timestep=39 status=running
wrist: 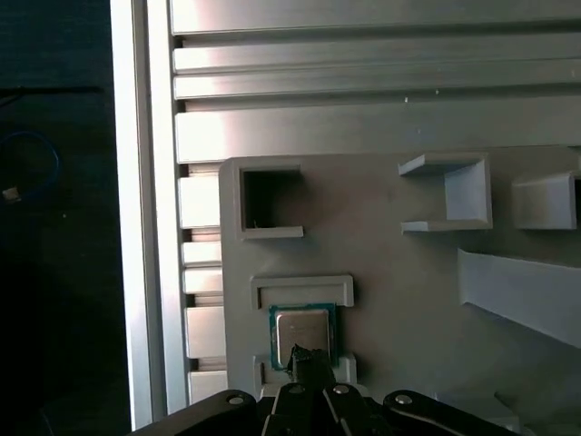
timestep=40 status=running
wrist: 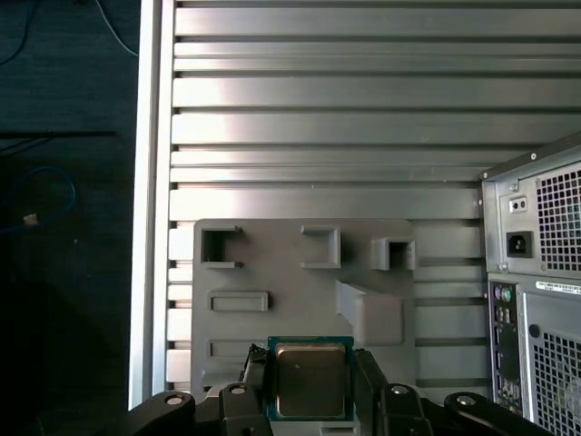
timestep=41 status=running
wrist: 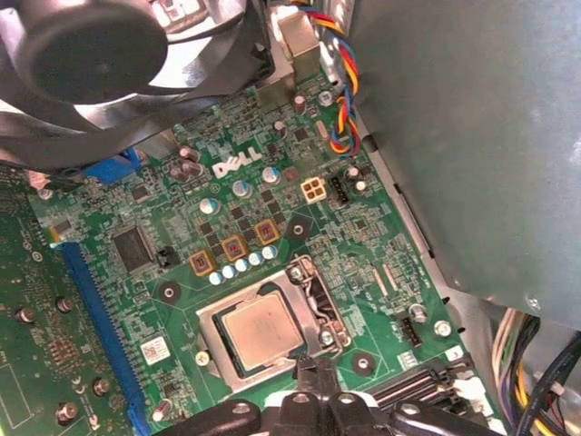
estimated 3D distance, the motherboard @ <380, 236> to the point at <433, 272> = 36 millimeters.
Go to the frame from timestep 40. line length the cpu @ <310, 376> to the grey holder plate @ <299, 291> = 204 millimeters.
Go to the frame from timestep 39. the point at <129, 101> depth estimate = 219 millimeters.
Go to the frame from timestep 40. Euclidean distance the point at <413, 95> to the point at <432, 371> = 285 millimeters.
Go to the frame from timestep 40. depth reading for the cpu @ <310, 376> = 149 millimeters.
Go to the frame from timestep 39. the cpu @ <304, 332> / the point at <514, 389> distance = 136 millimeters.
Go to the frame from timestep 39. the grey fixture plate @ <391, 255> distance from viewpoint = 214 millimeters.
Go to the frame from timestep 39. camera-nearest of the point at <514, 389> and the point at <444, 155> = The point at <444, 155>.
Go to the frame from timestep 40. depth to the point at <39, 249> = 1203 millimeters.
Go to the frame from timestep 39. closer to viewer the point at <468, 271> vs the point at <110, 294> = The point at <468, 271>.
